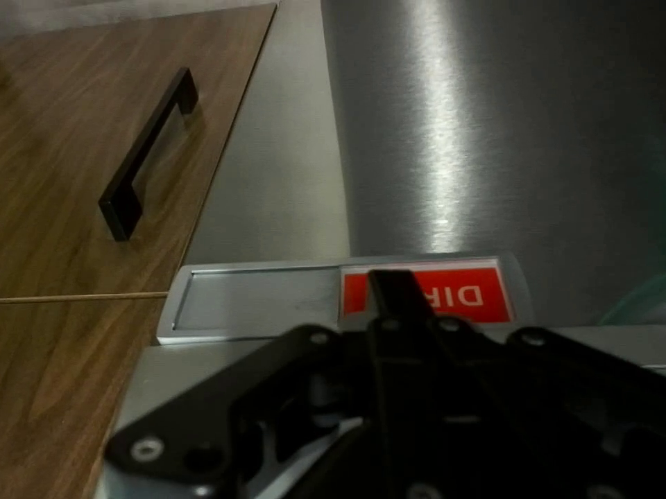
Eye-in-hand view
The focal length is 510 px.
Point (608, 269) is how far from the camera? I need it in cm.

26.3 cm or so.

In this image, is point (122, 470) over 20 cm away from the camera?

Nope

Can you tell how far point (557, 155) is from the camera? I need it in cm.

Maybe 34.4 cm.

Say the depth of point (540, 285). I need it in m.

It's 0.259 m away.

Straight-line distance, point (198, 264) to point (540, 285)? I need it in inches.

Approximately 7.0 in.

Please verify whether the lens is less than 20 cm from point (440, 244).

Nope

